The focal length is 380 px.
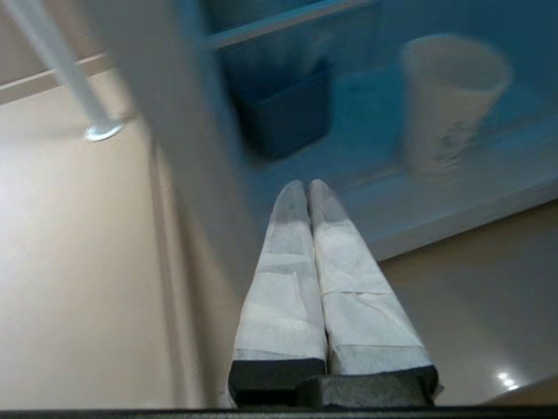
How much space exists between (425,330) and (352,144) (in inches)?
7.63

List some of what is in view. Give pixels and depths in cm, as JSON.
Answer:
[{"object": "cup", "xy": [449, 105], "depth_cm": 28.1}]

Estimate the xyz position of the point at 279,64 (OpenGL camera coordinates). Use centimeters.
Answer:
(0.0, 13.0, -34.2)

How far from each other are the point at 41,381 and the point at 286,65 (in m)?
0.370

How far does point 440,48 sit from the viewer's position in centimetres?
30.7

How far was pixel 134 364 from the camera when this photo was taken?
13.45 inches

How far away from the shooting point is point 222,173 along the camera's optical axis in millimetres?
217

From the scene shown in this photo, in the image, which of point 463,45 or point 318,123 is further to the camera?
point 318,123

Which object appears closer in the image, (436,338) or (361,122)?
(436,338)

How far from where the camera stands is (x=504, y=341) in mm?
303

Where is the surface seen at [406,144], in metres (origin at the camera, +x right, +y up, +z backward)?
(0.114, 0.059, -0.341)

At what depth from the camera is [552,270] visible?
0.332 meters

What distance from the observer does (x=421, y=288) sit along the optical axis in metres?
0.342

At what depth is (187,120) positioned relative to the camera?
0.184 metres

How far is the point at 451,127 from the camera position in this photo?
296mm

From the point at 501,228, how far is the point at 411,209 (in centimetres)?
10.2

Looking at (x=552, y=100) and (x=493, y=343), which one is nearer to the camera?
(x=493, y=343)

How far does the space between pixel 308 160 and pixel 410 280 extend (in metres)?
0.154
